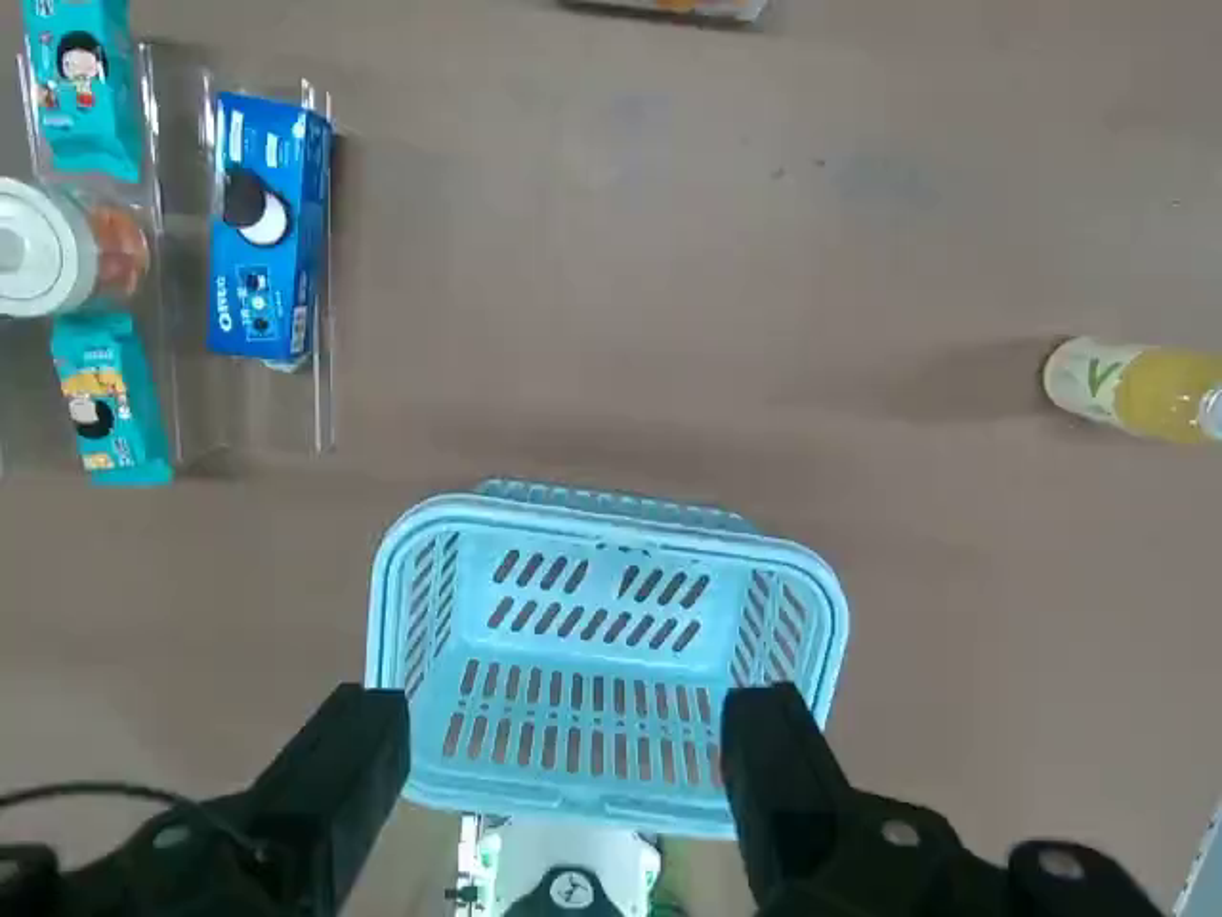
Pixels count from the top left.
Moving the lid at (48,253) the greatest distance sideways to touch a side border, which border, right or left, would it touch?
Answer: Right.
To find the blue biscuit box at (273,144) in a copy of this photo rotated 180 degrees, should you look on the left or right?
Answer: Right.
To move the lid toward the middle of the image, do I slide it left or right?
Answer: Right.
